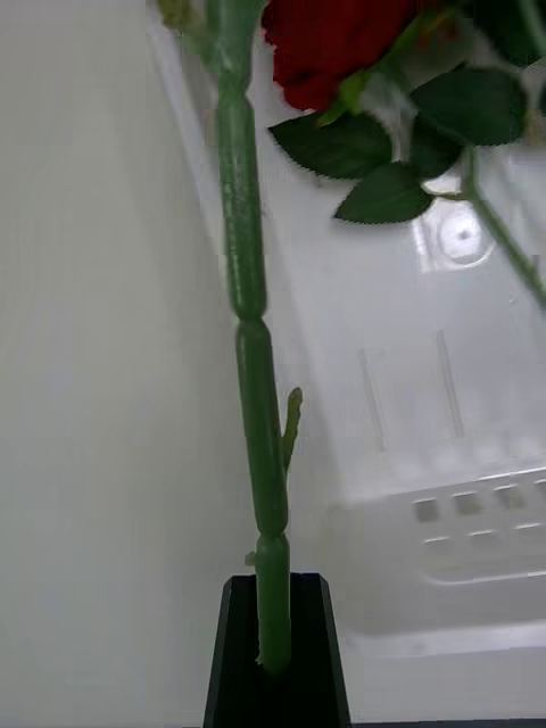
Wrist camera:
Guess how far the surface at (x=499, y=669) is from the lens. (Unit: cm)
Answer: 33.4 cm
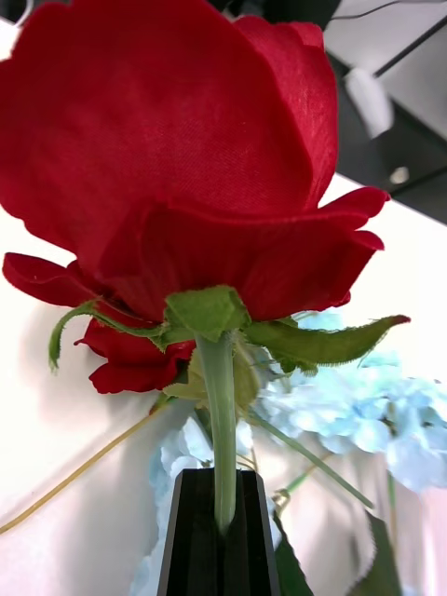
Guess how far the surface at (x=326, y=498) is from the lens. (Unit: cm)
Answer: 33.0 cm
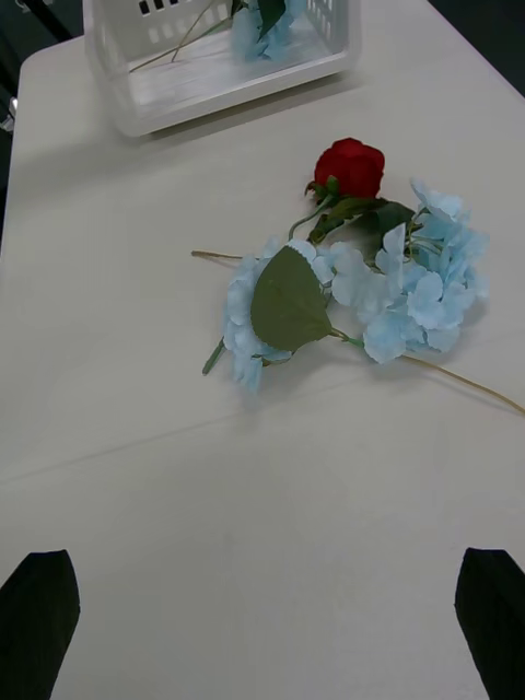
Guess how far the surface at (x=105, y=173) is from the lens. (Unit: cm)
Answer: 63.0 cm
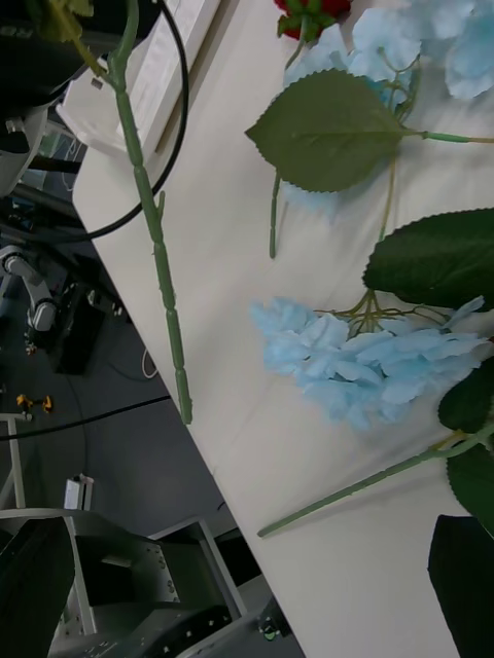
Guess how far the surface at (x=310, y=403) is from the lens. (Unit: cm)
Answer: 36.4 cm
